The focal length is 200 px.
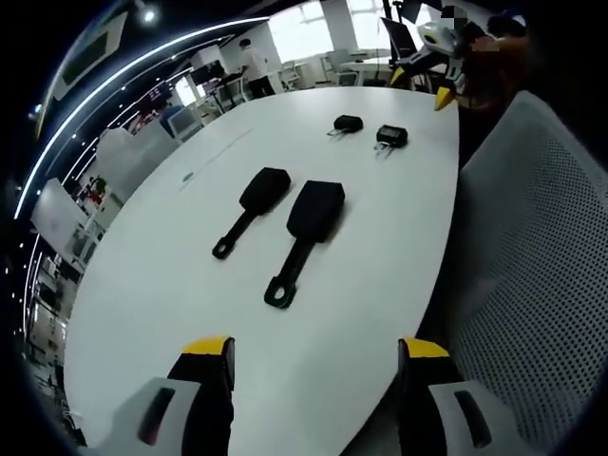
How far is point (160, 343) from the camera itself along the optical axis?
0.657 feet

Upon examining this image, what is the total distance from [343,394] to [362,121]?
1.619 feet

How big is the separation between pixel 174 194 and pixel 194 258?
289 mm

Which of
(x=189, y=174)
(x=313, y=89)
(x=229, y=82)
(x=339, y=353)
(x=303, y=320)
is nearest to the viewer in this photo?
(x=339, y=353)

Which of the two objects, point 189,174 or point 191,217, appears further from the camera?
point 189,174

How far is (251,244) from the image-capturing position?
256 millimetres

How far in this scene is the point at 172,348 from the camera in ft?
0.635

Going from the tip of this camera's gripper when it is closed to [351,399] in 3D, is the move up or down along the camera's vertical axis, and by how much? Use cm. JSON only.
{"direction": "down", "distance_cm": 7.6}

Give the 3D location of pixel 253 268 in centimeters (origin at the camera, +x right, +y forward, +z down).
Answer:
(-7.4, 23.4, 3.0)

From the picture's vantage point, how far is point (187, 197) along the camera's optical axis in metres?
0.391

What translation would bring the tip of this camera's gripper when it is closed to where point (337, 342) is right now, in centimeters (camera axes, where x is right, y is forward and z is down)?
(1.8, 5.1, 3.1)

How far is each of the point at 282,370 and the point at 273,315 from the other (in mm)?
58

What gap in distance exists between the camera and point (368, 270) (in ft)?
0.653

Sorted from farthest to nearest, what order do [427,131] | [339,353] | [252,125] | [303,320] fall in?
[252,125], [427,131], [303,320], [339,353]

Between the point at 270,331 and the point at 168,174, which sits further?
the point at 168,174

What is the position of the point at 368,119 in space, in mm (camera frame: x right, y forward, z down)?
(125, 395, -290)

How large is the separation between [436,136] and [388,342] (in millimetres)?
385

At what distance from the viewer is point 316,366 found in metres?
0.158

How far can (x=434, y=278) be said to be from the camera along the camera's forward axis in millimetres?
175

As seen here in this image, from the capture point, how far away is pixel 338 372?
0.493 ft

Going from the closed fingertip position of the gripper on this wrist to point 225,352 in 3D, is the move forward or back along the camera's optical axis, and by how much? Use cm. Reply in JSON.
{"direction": "back", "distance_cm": 3.4}

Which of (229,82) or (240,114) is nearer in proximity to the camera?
(240,114)

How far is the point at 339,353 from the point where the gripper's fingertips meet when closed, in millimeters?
63

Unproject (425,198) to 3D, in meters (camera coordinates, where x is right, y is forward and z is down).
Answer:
(0.145, 0.232, -0.060)

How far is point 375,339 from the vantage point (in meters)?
0.160

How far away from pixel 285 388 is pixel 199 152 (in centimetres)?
71.3

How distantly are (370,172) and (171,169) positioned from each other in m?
0.700
